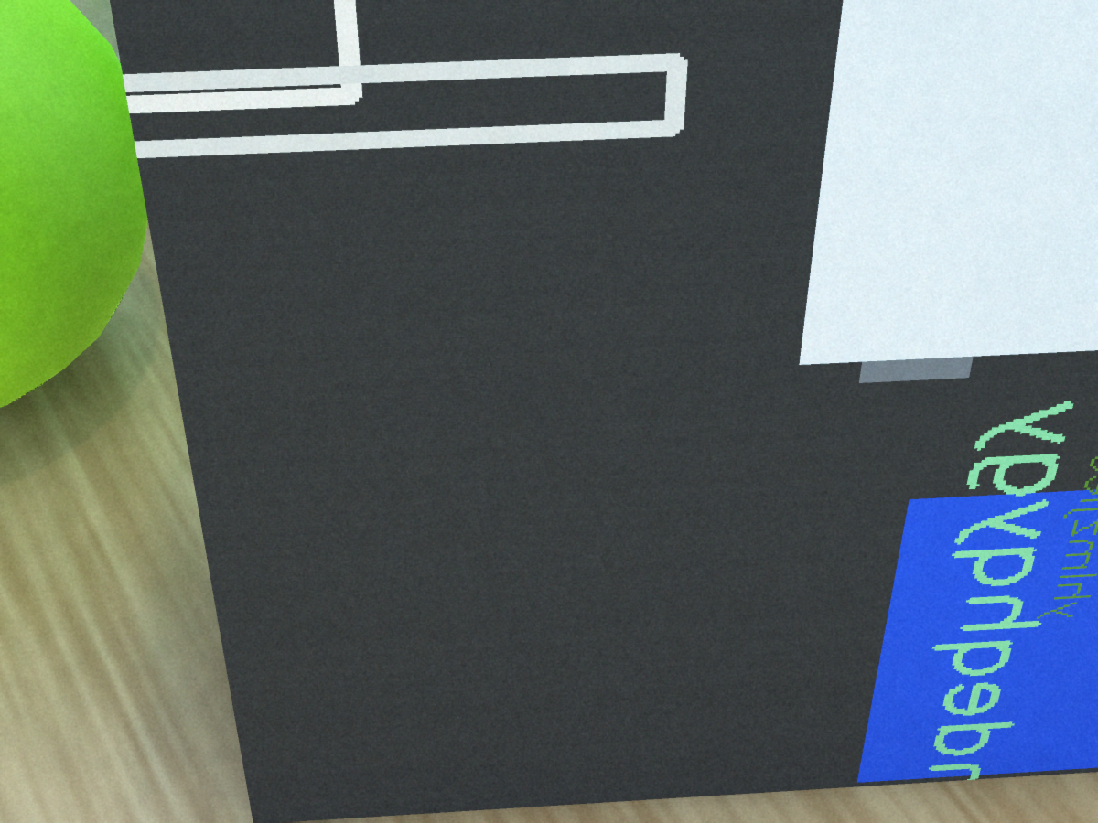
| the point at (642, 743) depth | 23.6 centimetres |
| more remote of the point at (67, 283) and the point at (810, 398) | The point at (67, 283) |
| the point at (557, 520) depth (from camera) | 20.8 centimetres |
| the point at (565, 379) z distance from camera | 19.4 centimetres |
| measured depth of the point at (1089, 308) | 19.3 centimetres |
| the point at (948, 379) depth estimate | 19.8 centimetres |
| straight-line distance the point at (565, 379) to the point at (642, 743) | 6.3 centimetres |
